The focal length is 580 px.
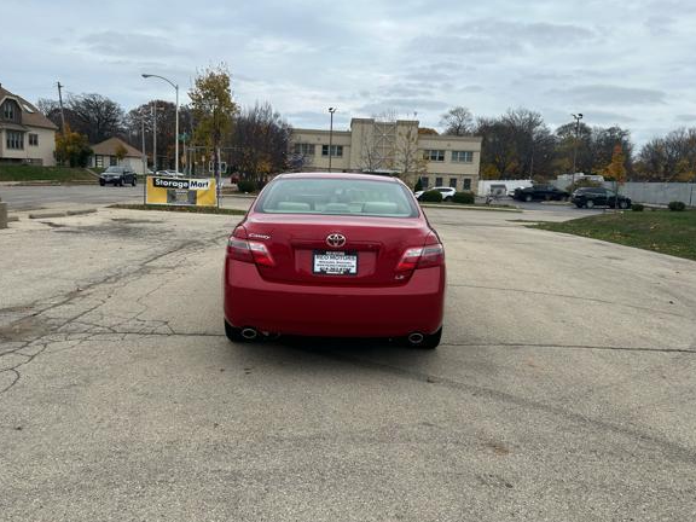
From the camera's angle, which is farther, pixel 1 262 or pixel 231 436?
pixel 1 262

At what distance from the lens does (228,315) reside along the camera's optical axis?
14.6 ft

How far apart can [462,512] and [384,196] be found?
311cm

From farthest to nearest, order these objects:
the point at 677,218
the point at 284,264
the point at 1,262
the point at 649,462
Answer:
the point at 677,218 > the point at 1,262 > the point at 284,264 > the point at 649,462

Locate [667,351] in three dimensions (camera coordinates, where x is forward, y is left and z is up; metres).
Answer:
(5.68, -3.12, -0.88)

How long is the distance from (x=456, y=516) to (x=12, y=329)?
4571 millimetres

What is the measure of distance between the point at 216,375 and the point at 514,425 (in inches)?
85.7

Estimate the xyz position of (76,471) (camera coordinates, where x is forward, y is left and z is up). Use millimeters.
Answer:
(2963, 1393, -1082)

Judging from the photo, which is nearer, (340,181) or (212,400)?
(212,400)

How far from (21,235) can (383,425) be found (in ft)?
36.1

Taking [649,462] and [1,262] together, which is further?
[1,262]

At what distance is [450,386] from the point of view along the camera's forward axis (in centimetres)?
435

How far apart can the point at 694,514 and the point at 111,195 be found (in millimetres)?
33394

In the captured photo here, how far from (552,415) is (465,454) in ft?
3.14

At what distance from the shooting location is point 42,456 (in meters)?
3.11

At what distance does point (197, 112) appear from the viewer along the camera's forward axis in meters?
38.5

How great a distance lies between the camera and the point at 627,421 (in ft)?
12.8

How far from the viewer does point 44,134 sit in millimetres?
62521

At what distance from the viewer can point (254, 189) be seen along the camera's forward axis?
43.3 meters

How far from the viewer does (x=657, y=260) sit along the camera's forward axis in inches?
516

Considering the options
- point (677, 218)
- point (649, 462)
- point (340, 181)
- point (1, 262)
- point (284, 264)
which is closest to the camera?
point (649, 462)

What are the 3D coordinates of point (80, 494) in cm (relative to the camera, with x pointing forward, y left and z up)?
(277, 128, -112)

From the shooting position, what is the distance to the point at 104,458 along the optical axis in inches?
122
